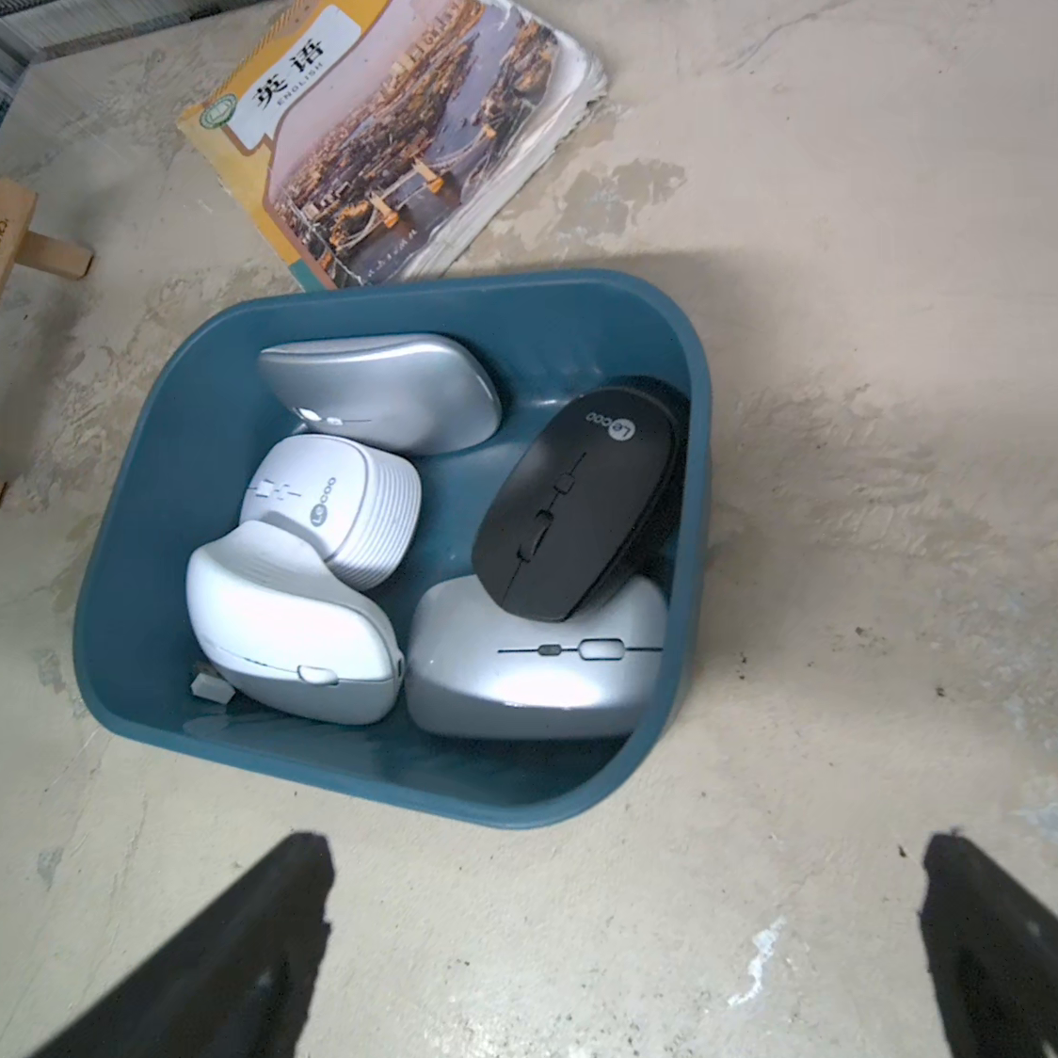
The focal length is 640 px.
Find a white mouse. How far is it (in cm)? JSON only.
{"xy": [299, 641], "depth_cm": 24.2}
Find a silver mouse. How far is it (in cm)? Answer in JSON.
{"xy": [506, 676], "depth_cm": 22.5}
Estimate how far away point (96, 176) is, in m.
0.48
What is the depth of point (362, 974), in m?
0.24
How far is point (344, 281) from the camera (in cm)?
33.7
